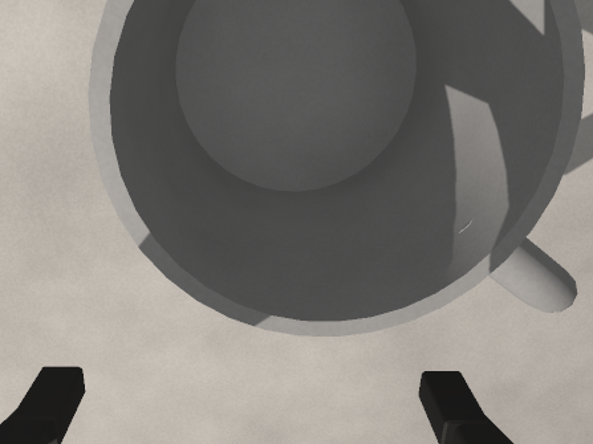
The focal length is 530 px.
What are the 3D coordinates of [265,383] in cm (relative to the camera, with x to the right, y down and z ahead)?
(-1.1, 5.7, 18.6)

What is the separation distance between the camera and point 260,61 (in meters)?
0.142

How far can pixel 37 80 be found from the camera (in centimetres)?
14.3

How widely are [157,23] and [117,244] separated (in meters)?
0.085

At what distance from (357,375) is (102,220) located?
0.102 meters

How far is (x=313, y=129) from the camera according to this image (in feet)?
0.493

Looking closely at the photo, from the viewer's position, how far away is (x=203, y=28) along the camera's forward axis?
138 millimetres

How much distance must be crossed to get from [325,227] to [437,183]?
28 mm

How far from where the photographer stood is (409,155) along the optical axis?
13.6 cm

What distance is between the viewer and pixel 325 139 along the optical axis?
15.2 centimetres

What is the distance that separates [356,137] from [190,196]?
6.0 cm

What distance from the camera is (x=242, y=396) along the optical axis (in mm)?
187

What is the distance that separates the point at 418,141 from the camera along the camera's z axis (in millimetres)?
136

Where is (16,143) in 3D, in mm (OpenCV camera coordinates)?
(-81, -23, 148)
